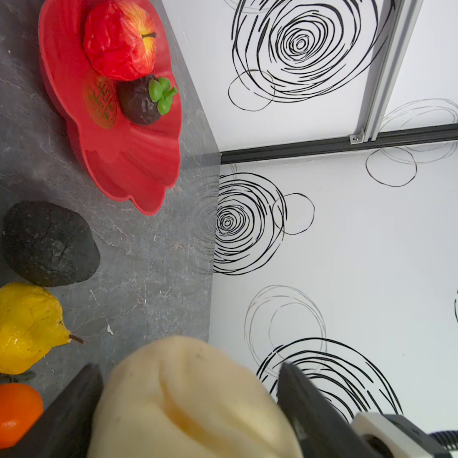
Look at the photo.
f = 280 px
Because of the red apple, which side of the frame is the risky lane, left or right?
[A] right [B] left
Answer: [B] left
Turning the camera which way, right or left, would succeed in moving the red apple toward the centre of the frame?
[A] left [B] right
Answer: [A] left
